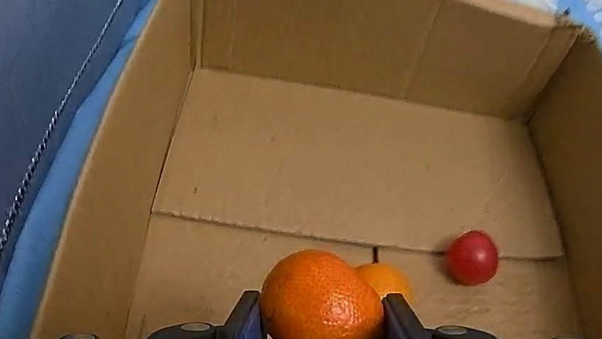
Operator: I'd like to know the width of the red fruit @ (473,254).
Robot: 3.1 centimeters
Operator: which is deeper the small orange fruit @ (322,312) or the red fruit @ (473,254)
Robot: the red fruit
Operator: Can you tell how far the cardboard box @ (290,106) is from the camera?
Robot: 37.2 centimeters
